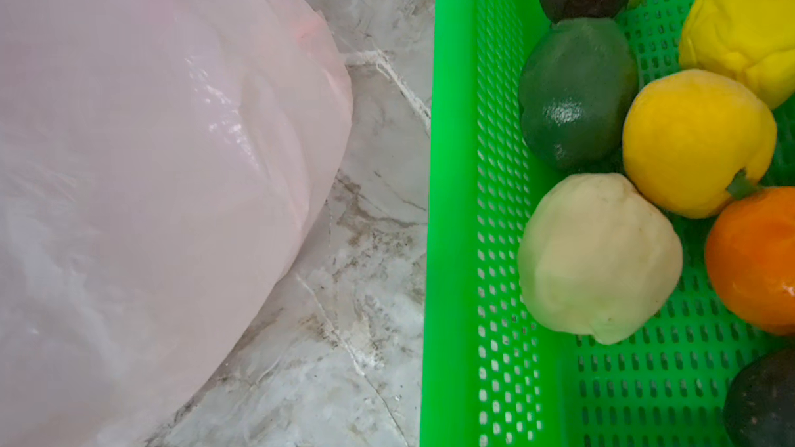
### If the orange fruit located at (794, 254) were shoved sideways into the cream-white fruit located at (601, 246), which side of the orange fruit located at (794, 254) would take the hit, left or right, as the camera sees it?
left

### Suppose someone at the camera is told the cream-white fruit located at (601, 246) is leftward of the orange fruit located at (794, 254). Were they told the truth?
yes

